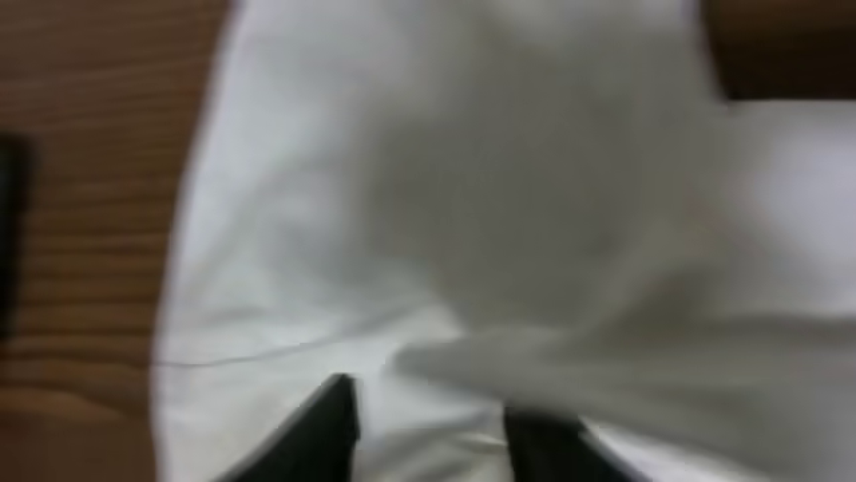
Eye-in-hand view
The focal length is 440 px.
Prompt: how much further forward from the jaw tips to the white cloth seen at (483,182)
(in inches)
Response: I'd say 3.2 in.

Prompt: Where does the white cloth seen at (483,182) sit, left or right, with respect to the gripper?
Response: Confirmed: right.

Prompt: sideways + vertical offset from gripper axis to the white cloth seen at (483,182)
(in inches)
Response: Shift 0.8 in to the right and 0.9 in up.

